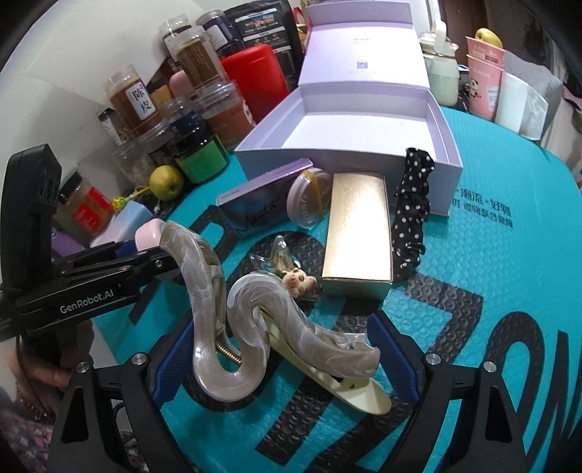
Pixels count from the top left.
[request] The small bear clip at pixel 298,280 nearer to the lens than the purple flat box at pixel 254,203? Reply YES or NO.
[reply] YES.
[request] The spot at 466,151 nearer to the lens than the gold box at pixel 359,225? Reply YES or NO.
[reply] NO.
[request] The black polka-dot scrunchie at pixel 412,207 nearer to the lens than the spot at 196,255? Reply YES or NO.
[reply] NO.
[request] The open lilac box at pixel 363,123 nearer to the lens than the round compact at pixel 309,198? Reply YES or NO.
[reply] NO.
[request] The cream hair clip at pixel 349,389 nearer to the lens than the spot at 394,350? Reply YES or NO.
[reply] NO.
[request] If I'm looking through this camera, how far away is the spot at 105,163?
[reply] The camera sees the spot at 105,163 at a depth of 299 mm.
